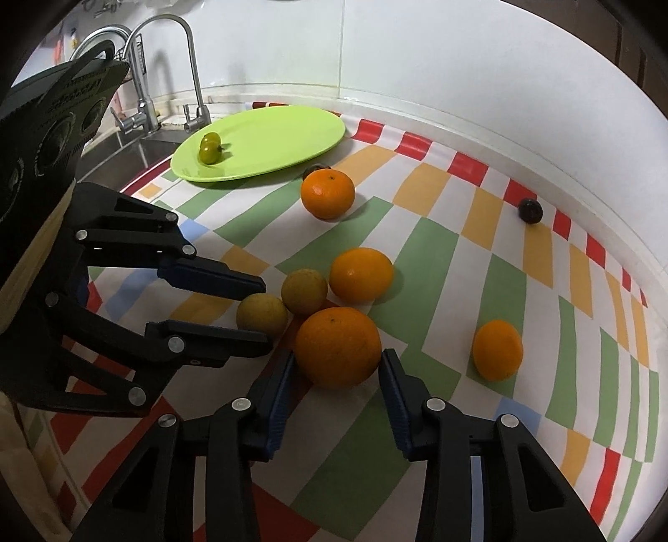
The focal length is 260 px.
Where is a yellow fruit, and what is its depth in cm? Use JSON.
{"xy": [304, 287], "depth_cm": 13.6}
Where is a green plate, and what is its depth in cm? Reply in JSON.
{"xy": [265, 140], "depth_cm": 27.7}
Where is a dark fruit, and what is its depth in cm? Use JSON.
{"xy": [530, 209], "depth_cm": 20.8}
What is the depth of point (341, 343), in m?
0.103
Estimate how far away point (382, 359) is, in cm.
10.9
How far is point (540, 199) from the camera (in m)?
0.231
